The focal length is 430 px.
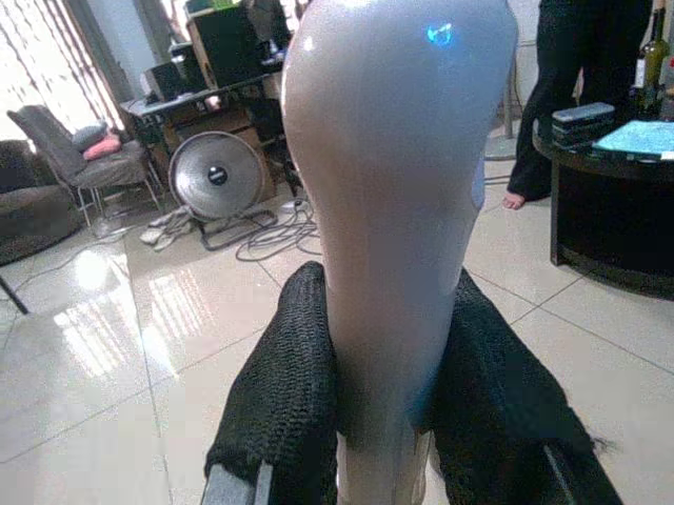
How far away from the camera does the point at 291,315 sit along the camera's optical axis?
6.7 centimetres

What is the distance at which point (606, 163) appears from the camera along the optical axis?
41.06 inches

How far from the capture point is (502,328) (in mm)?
67

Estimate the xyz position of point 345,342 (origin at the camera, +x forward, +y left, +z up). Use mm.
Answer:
(66, -1, -14)

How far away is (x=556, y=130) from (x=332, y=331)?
4.586ft

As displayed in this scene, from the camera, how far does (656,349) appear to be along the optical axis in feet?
3.270

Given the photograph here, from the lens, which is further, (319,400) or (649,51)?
(649,51)

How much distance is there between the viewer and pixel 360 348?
0.211 ft

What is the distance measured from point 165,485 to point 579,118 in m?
1.433

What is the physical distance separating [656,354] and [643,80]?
0.743 m

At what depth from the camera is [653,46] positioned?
1131 millimetres

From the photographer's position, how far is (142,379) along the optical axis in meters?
1.317

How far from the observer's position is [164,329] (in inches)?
59.79

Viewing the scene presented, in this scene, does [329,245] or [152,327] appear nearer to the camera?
[329,245]

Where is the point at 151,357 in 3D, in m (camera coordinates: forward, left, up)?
(1.405, 0.627, -0.347)

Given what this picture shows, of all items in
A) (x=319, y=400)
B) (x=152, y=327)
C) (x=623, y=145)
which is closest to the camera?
(x=319, y=400)
